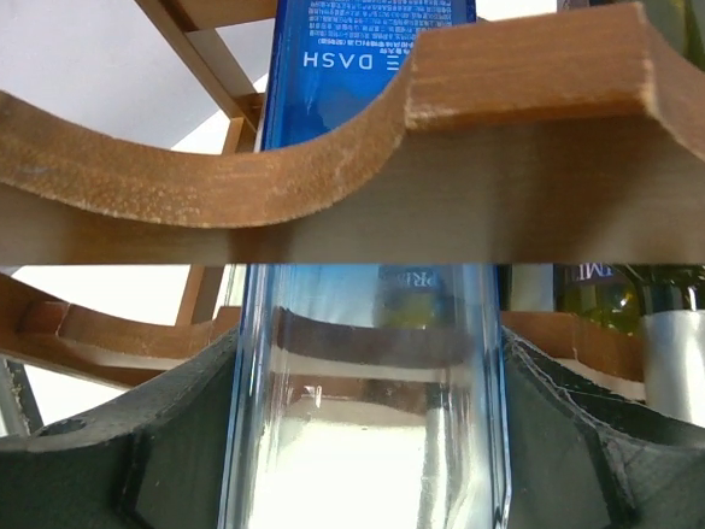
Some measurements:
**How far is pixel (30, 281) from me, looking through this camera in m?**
0.448 m

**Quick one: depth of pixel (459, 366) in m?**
0.110 m

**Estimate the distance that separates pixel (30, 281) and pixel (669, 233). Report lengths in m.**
0.491 m

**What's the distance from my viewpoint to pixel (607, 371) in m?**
0.150 m

